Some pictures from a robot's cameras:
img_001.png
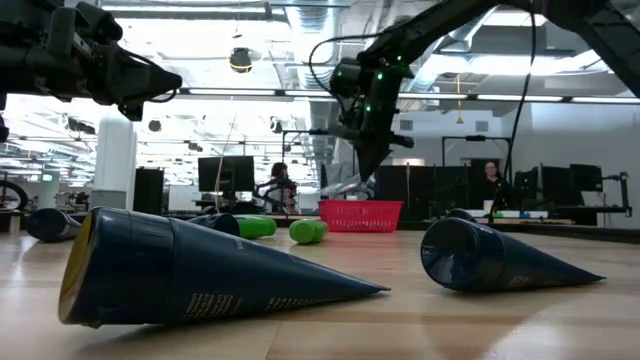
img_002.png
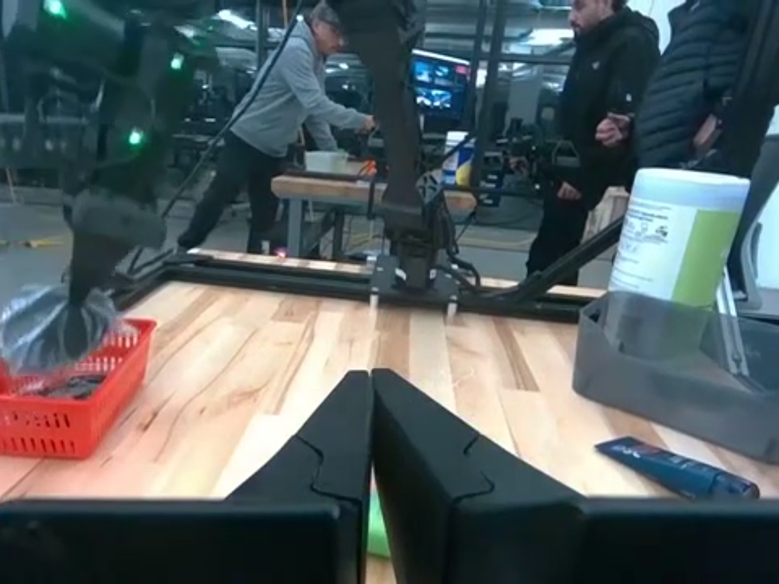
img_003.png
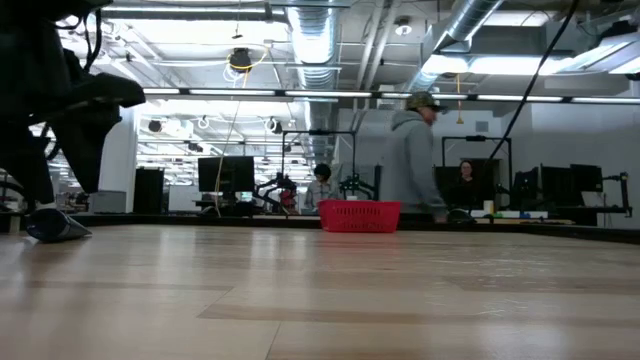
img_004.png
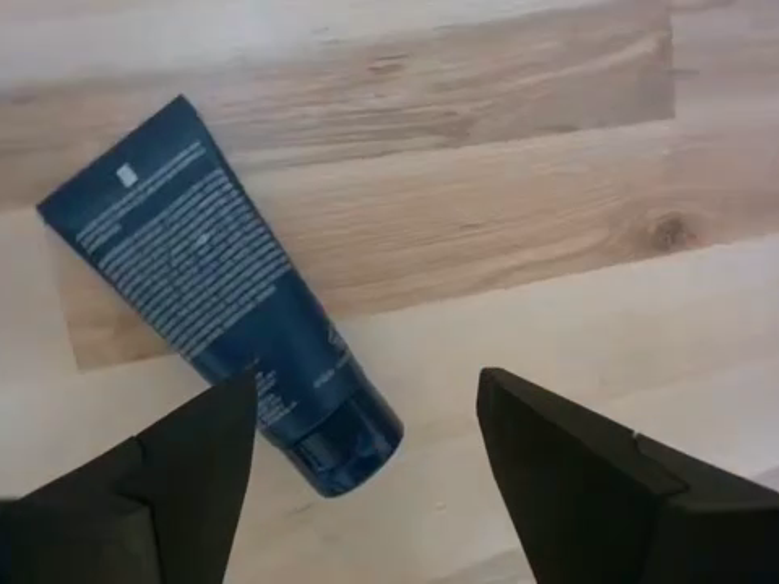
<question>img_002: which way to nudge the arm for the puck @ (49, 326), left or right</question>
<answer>left</answer>
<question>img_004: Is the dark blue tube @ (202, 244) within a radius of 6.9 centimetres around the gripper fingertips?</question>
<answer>yes</answer>
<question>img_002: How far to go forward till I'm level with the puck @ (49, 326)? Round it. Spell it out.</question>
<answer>twenty-six centimetres</answer>
